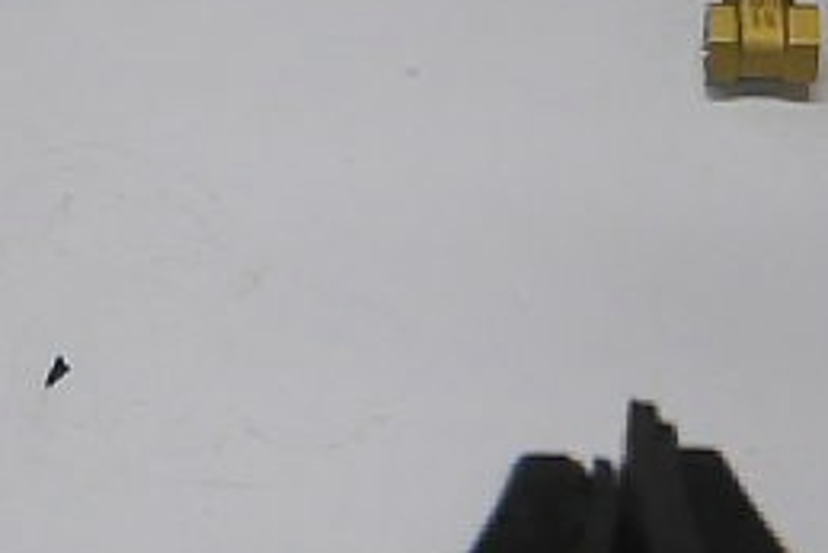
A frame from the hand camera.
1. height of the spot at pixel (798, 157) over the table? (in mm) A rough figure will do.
Relative to the table, the height of the spot at pixel (798, 157) is 0 mm.
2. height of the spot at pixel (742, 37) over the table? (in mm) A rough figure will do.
The spot at pixel (742, 37) is 19 mm above the table.
